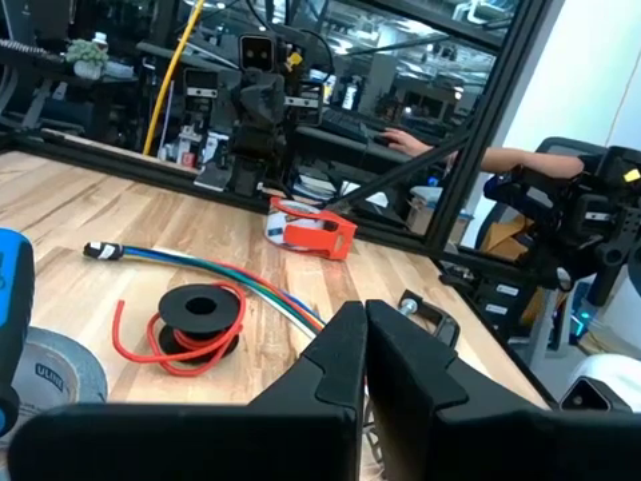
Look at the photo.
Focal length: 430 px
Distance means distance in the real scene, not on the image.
What's the as-the-crow-flies distance from the spot at pixel (311, 254) to the spot at pixel (452, 225)?
About 30 centimetres apart.
What's the range from the camera to the spot at pixel (311, 254)?
The camera is 65 centimetres from the spot at pixel (311, 254).
Distance between the spot at pixel (186, 35) and the spot at pixel (538, 94) please
They're about 278 centimetres apart.
Determine whether the spot at pixel (538, 94) is positioned farther from the camera than the spot at pixel (261, 344).
Yep
Work out how far the spot at pixel (516, 285) is from the camera's viewpoint.
Estimated at 85 centimetres.
Please verify whether the lens is less than 200 centimetres from the spot at pixel (452, 225).
Yep
Quick one: depth of the spot at pixel (485, 340)?
It's 56 centimetres away.
